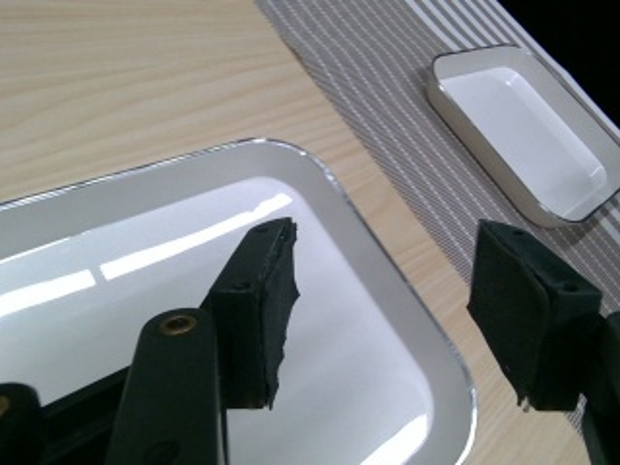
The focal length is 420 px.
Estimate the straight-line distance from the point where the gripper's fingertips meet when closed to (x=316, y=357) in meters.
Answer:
0.07

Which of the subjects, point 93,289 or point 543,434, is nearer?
point 93,289

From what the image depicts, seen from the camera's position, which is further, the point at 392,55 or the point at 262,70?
the point at 392,55

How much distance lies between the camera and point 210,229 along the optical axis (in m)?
0.18

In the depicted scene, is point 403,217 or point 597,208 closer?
point 403,217

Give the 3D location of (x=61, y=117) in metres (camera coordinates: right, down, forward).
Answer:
(-0.107, -0.050, 0.190)

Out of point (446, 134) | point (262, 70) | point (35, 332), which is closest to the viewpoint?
point (35, 332)

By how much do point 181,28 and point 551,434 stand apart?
290mm

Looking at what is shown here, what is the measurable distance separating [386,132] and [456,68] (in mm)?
107

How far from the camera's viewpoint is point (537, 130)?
0.33m

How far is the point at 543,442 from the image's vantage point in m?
0.19

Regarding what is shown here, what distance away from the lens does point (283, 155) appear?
191 mm

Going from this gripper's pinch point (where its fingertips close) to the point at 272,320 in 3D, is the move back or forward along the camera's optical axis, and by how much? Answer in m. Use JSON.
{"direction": "back", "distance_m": 0.044}

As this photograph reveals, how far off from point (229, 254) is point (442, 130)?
18.2cm

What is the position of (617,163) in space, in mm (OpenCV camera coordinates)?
(256, -57, 326)

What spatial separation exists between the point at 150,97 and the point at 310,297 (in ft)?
0.41

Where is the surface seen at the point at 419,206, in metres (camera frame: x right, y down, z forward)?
(0.063, -0.015, 0.237)

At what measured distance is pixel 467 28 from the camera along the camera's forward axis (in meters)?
0.38

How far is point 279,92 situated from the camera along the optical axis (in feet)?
0.81

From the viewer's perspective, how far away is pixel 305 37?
280 mm

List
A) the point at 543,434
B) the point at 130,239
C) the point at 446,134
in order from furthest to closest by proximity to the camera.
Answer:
the point at 446,134
the point at 543,434
the point at 130,239

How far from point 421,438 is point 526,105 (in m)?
0.30

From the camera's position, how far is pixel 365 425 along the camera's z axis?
16.0 cm

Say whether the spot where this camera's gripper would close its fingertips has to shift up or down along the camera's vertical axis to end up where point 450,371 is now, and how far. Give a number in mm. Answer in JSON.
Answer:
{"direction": "down", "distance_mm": 48}

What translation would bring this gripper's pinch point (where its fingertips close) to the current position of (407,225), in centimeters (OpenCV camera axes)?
(3.3, -1.0, 11.6)

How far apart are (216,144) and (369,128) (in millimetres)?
96

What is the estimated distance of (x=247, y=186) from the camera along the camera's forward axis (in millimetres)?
194
